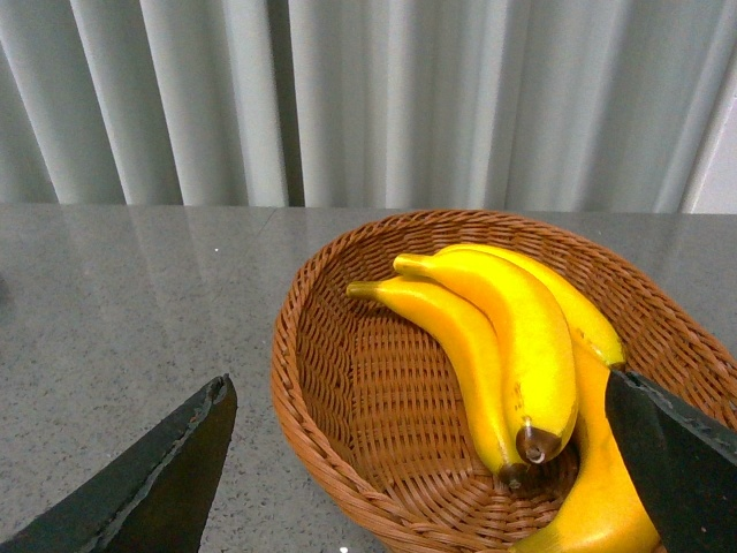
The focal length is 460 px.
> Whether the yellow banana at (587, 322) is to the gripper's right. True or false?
true
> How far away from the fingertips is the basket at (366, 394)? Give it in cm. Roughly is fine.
21 cm
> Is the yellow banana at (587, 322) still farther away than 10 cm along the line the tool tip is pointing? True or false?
true
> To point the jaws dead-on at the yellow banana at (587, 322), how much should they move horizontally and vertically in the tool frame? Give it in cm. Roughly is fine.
right: 14 cm, down: 11 cm
